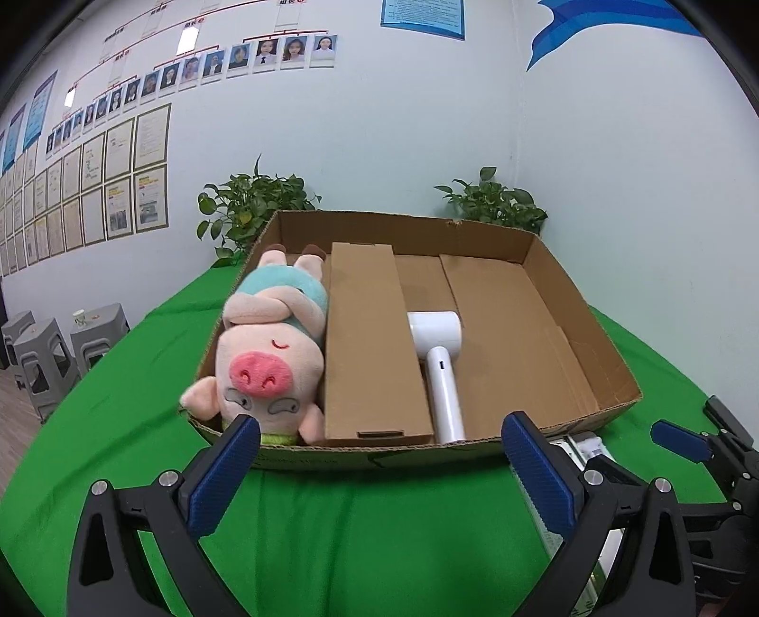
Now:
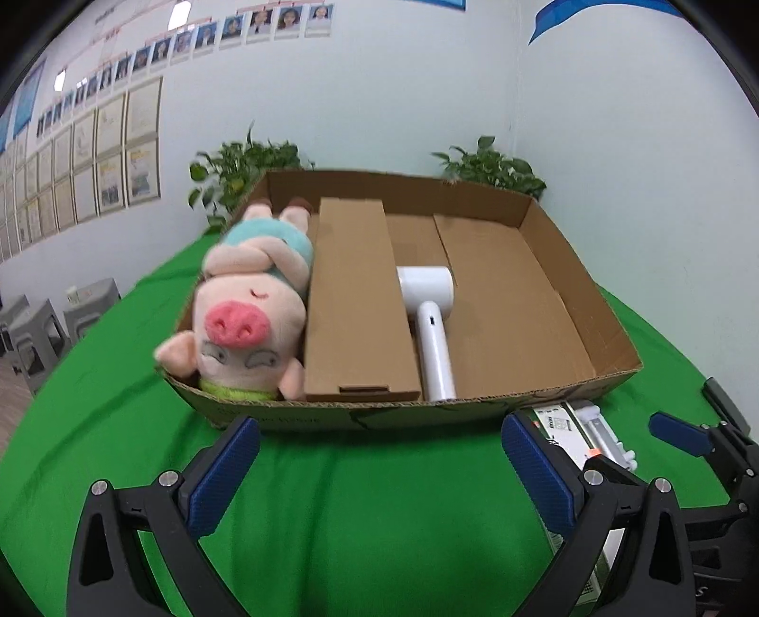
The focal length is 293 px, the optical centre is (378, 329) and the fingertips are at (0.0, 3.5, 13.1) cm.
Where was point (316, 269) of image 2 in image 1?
[331, 316]
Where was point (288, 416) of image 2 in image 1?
[309, 458]
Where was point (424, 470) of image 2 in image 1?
[435, 504]
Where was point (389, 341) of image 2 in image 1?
[402, 387]
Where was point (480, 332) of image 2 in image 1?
[487, 372]
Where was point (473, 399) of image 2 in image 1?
[481, 440]
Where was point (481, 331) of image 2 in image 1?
[488, 370]
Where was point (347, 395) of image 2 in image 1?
[365, 440]
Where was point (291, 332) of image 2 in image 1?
[311, 381]
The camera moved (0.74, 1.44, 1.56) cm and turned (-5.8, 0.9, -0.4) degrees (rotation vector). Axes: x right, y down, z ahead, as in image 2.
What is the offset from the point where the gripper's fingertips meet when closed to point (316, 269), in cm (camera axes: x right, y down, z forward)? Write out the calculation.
In image 1: (331, 316)
Lens distortion: too large to triangulate
Depth ≈ 25.1 cm
Right of the camera ≈ -5.6 cm
Down from the camera ≈ -5.4 cm
From the fingertips = (right, down, depth) − fingertips = (-5.6, -5.4, 25.1) − (0.0, 3.5, 13.1) = (-5.6, -8.9, 12.0) cm
If I closed now, would that point be between the fingertips? no
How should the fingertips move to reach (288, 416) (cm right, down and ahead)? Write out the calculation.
In image 1: (309, 458)
Lens distortion: small
Corrected for the turn = (309, 458) rotated by (5.8, -0.9, 0.4) degrees = (306, 424)
Parallax in x = 306 − 288 = 18 px
Pixels from centre = 306 − 378 = -72 px
Depth = (focal length × move right − pixels from centre × move ahead) ÷ parallax = (293 × 0.74 − (-72) × 1.56) ÷ 18 = (216.82 − (-112.32)) ÷ 18 = 329.14 ÷ 18 = 18.3 cm
Right of the camera ≈ -6.0 cm
Down from the camera ≈ 5.7 cm
From the fingertips = (right, down, depth) − fingertips = (-6.0, 5.7, 18.3) − (0.0, 3.5, 13.1) = (-6.0, 2.2, 5.2) cm
If I closed now, would that point be between the fingertips? no
